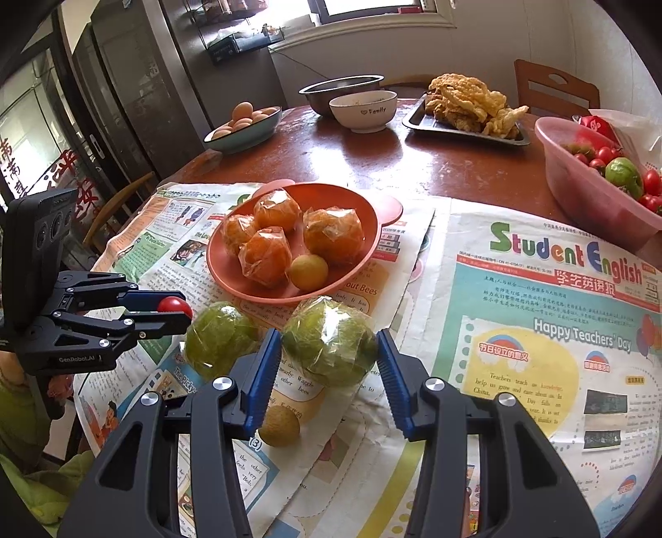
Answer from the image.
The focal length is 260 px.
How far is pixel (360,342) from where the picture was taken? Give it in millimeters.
110mm

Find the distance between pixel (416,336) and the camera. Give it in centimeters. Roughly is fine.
15cm

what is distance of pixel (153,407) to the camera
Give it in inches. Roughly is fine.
2in

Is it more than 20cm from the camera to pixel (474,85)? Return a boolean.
True

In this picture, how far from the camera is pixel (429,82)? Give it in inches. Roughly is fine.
34in

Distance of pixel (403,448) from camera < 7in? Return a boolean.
True

